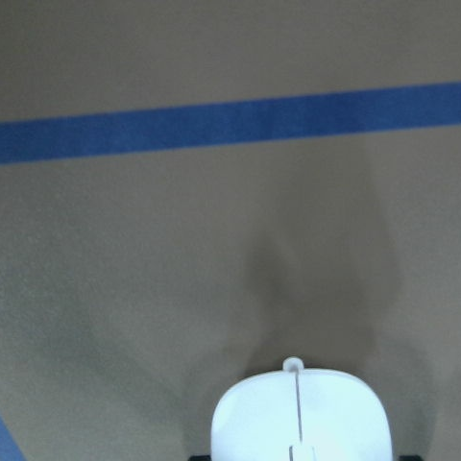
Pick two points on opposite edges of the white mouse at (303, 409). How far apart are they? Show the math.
Real span: about 5.3 cm
Edges: (215, 409), (383, 409)
Span in the image = 383 - 215 = 168 px
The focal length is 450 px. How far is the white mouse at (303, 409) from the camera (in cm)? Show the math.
Distance = focal length * real span / span in the image = 450 * 5.3 / 168 = 14.2 cm
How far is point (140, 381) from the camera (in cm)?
14.6
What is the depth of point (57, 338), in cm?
13.6
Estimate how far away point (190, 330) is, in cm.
13.6
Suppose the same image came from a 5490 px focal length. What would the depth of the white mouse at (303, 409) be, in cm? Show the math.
Distance = focal length * real span / span in the image = 5490 * 5.3 / 168 = 173.2 cm
